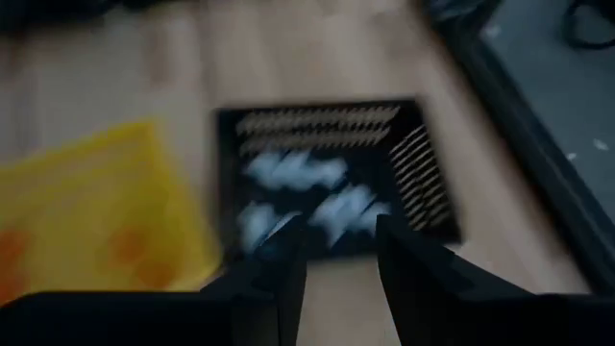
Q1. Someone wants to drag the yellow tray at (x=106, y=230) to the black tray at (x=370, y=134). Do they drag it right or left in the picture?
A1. right

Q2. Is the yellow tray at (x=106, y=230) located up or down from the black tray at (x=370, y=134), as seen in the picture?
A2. down

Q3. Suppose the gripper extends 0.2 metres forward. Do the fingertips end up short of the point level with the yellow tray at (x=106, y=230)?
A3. no

